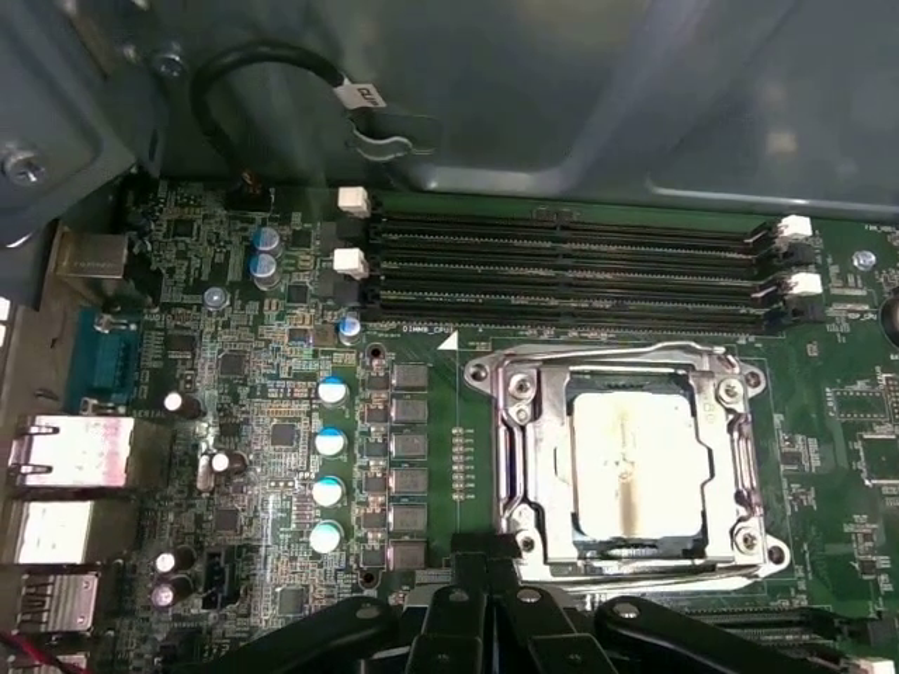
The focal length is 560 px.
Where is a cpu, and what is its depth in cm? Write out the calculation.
Pixel: (635, 459)
Opposite edges: (638, 391), (641, 539)
Apparent size = √((641 - 638)² + (539 - 391)²) = 148 px
Physical size ≈ 4.4 cm
Depth = focal length × physical size / apparent size = 560 × 4.4 / 148 = 16.6 cm
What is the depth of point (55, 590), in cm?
13.6
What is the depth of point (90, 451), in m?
0.132
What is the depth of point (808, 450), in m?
0.187
